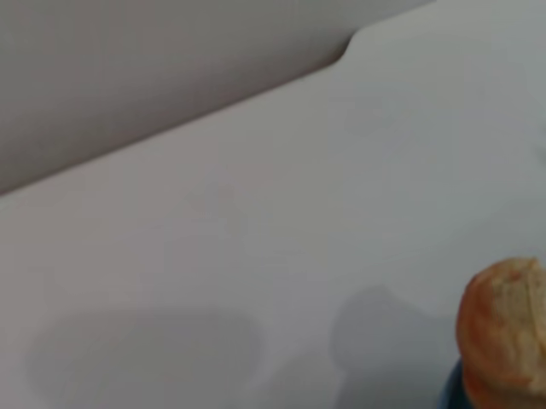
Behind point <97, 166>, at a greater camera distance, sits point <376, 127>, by 5.3cm.
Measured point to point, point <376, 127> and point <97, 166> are 18.4cm apart.
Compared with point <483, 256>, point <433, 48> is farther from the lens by 11.6cm.
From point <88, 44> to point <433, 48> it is 27.4cm.
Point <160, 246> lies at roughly 27.9cm from the camera.
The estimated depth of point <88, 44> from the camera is 27.3cm.
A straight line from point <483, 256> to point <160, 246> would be 18.5cm long.
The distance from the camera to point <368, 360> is 25.8cm.
